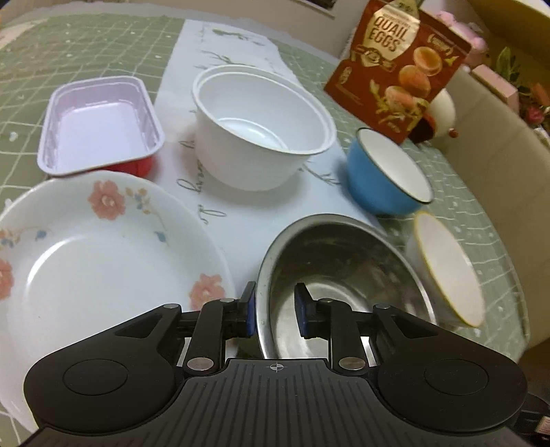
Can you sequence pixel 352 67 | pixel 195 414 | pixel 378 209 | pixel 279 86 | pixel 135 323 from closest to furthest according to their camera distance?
pixel 195 414
pixel 135 323
pixel 279 86
pixel 378 209
pixel 352 67

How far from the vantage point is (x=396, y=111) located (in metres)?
0.53

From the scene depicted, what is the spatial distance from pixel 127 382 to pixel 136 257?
0.14 meters

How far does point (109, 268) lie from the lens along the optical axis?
0.500 ft

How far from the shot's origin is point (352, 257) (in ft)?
0.68

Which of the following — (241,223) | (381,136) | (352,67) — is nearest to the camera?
(241,223)

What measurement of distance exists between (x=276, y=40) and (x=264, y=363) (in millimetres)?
989

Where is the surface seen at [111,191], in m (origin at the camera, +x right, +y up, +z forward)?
(-0.124, 0.027, 0.162)

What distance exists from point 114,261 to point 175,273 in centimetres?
4.7

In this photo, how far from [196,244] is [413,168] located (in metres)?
0.33

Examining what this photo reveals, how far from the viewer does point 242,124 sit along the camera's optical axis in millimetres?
298

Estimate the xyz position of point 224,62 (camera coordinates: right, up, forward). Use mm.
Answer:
(-109, 342, 448)

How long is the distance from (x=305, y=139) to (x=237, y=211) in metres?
0.11

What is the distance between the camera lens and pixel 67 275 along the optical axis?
0.440ft

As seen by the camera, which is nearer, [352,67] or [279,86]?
[279,86]

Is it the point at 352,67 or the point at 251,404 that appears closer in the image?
the point at 251,404

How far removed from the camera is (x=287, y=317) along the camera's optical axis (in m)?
0.18

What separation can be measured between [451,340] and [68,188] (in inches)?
9.17

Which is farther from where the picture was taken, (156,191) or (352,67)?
(352,67)

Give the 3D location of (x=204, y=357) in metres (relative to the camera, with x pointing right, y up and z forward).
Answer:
(-0.020, -0.036, 0.063)

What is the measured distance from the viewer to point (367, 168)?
28.2cm

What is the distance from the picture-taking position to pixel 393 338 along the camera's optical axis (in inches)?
2.69

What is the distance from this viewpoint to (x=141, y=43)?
0.39 meters
